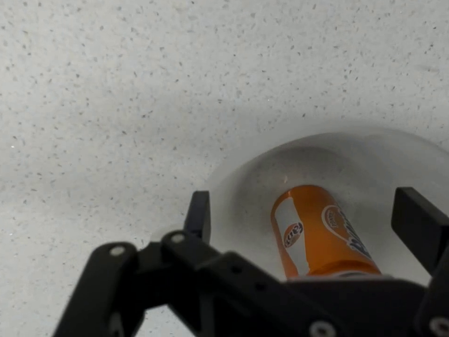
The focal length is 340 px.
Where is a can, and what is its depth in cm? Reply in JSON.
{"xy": [322, 249], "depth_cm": 21.0}
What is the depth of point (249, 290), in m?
0.082
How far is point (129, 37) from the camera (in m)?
0.229
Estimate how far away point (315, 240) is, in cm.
21.9
